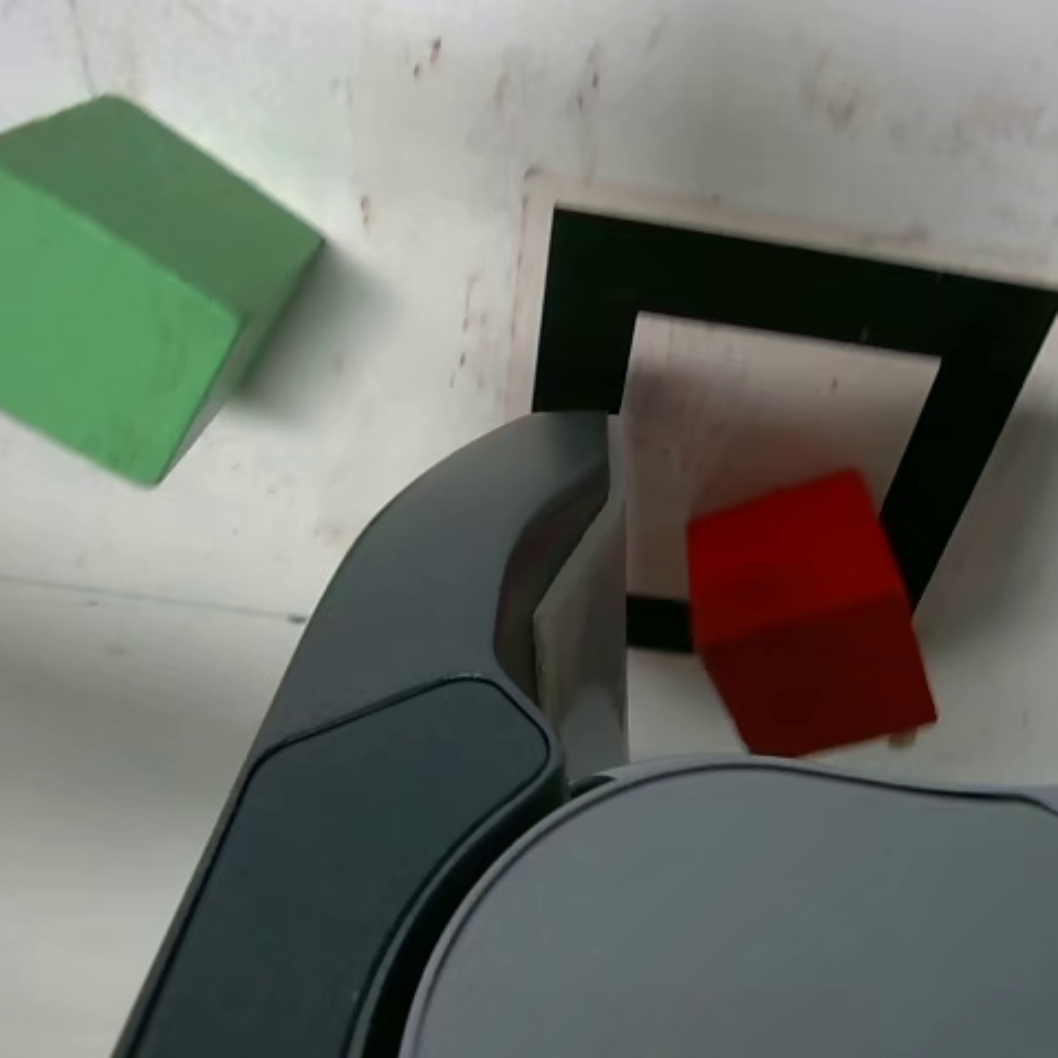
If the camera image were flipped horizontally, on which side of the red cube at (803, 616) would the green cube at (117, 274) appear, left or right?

right

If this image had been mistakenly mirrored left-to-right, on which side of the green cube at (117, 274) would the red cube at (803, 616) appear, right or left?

left

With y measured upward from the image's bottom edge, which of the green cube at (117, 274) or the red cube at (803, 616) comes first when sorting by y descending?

the green cube

